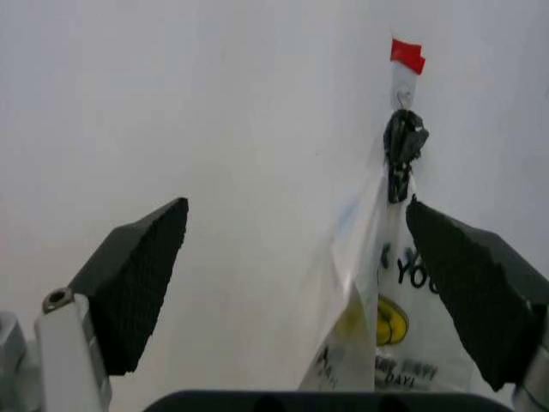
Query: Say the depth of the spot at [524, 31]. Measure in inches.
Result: Looking through the camera, the spot at [524, 31] is about 18 inches away.
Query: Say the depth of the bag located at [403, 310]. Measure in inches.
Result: Looking through the camera, the bag located at [403, 310] is about 18 inches away.
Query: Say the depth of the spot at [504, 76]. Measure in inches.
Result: Looking through the camera, the spot at [504, 76] is about 19 inches away.
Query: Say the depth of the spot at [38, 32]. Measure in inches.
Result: Looking through the camera, the spot at [38, 32] is about 15 inches away.
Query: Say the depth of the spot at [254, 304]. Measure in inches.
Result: Looking through the camera, the spot at [254, 304] is about 18 inches away.
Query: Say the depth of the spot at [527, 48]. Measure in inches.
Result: Looking through the camera, the spot at [527, 48] is about 19 inches away.
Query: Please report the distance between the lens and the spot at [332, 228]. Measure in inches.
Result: In this image, the depth of the spot at [332, 228] is roughly 18 inches.
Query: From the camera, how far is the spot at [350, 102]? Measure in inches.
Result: From where the picture was taken, the spot at [350, 102] is about 17 inches away.
